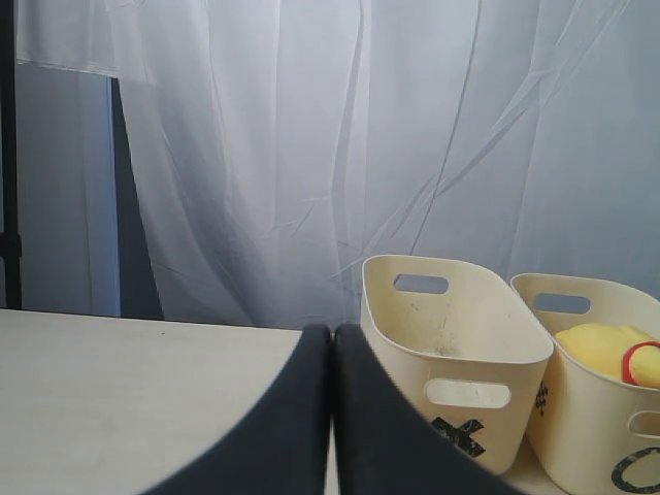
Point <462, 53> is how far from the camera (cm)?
74.5 centimeters or so.
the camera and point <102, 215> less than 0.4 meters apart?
no
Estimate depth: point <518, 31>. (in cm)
Roughly 73.2 centimeters.
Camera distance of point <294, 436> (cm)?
Its depth is about 7.2 centimeters.
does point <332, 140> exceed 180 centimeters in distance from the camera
no
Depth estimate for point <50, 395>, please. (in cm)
About 57.0 centimeters from the camera.
